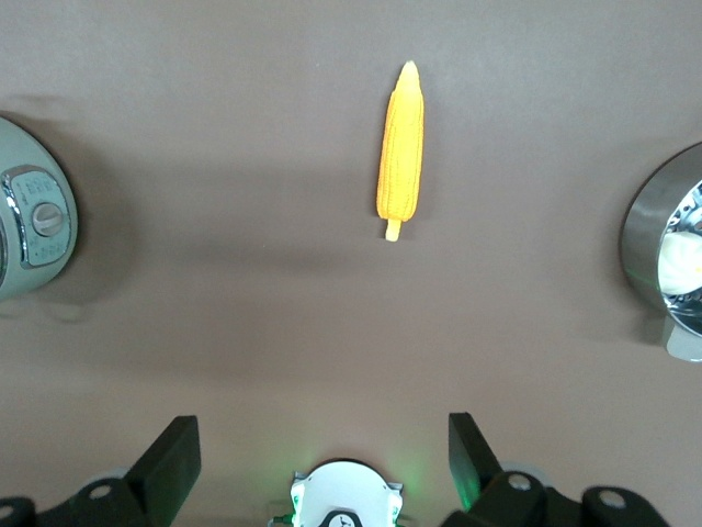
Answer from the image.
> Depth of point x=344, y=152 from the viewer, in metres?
About 0.535 m.
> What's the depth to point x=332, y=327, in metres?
Maybe 0.617 m.
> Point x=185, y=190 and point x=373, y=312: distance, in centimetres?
They're about 30.5 cm apart.
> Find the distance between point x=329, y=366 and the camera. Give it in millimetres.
About 639 mm.
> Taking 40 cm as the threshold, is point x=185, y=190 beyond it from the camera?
Yes
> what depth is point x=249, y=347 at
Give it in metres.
Approximately 0.639 m.
